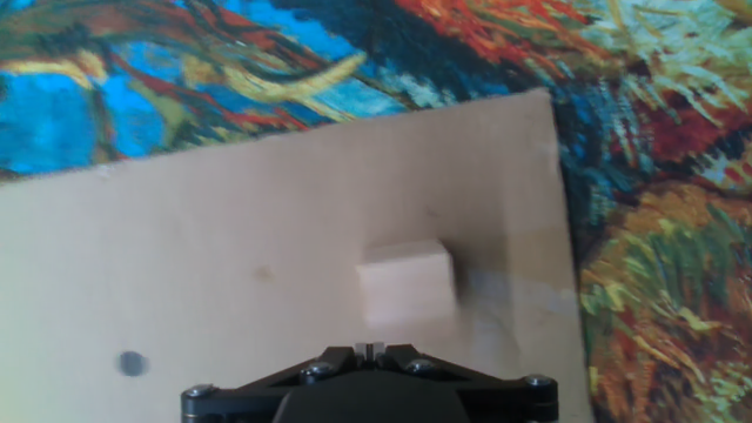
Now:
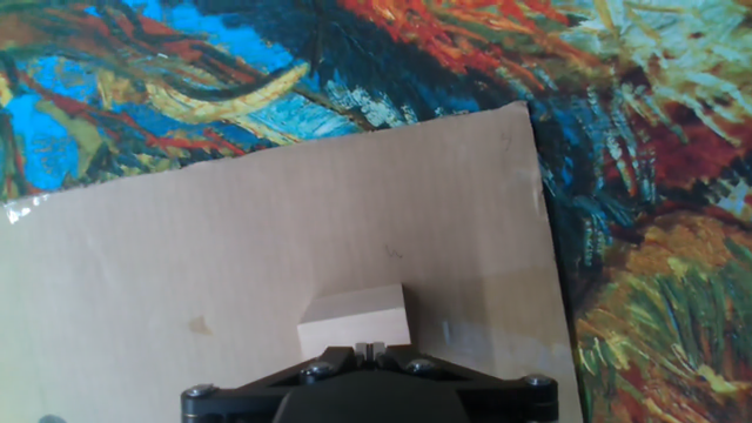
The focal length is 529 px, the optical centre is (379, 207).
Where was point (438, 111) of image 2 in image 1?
[474, 94]
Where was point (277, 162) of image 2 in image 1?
[338, 136]
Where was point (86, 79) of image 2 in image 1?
[173, 62]
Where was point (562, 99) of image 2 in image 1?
[578, 86]
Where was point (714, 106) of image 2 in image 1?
[703, 94]
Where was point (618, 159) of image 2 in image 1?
[622, 136]
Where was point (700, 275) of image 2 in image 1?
[685, 233]
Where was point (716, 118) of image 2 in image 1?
[704, 103]
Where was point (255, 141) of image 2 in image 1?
[317, 118]
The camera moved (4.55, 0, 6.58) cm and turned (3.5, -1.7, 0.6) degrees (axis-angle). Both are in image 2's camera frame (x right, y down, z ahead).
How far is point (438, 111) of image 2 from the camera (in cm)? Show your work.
In image 1: (474, 94)
Lens distortion: small
Corrected for the turn = (474, 94) rotated by (-3.5, 1.7, -0.6) degrees = (488, 126)
Shift in x = 488 - 438 = 50 px
Pixels from centre = 488 - 379 = 109 px
Depth = (focal length * move right - pixels from centre * move ahead) / shift = (529 * 4.55 - 109 * 6.58) / 50 = (2406.95 - 717.22) / 50 = 1689.73 / 50 = 33.8 cm
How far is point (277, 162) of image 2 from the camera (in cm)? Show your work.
In image 1: (338, 136)
Lens distortion: small
Corrected for the turn = (338, 136) rotated by (-3.5, 1.7, -0.6) degrees = (353, 169)
Shift in x = 353 - 277 = 76 px
Pixels from centre = 353 - 379 = -26 px
Depth = (focal length * move right - pixels from centre * move ahead) / shift = (529 * 4.55 - (-26) * 6.58) / 76 = (2406.95 - (-171.08)) / 76 = 2578.03 / 76 = 33.9 cm
